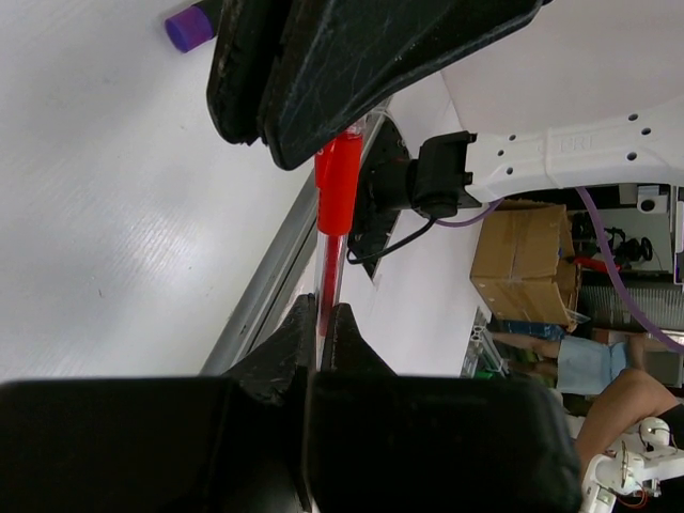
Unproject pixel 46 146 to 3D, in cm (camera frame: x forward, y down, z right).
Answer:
(26.6, -7.3, -18.9)

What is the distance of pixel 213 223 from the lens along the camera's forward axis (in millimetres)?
369

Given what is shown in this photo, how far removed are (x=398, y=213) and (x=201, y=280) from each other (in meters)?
0.339

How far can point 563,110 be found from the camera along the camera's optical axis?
68.1cm

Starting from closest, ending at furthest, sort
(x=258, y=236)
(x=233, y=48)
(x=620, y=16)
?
(x=233, y=48) → (x=258, y=236) → (x=620, y=16)

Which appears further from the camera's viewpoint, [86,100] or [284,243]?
[284,243]

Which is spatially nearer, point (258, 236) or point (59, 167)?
point (59, 167)

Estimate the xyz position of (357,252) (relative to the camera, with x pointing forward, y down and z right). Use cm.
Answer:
(52.5, -0.9, 1.9)

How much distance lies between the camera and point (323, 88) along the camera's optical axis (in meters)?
0.072

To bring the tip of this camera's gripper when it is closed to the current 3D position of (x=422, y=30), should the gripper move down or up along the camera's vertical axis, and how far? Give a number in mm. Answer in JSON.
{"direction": "up", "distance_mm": 66}

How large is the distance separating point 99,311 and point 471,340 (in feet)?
2.456

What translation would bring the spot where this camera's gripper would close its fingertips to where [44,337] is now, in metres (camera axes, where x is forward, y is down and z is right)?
(0.118, 0.033, -0.186)

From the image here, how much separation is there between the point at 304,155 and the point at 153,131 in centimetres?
29.2

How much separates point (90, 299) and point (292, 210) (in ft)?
0.710

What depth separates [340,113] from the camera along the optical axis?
8.0cm

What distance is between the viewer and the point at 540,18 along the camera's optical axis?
1.906 feet

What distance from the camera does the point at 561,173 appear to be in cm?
39.0

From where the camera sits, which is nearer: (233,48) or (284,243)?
(233,48)

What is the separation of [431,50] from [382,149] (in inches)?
19.22

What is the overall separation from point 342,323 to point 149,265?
0.255m

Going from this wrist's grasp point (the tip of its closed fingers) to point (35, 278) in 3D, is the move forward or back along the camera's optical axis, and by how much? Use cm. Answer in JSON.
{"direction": "forward", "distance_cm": 11.3}

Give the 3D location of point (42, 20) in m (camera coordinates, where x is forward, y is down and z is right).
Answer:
(0.263, -0.151, -0.190)

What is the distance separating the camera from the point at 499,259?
0.842 meters

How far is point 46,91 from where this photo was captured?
0.265m

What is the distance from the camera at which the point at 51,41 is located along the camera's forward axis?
0.267m

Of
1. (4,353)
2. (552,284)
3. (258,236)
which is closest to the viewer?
(4,353)

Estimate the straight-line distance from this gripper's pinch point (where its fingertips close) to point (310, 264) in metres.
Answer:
0.318
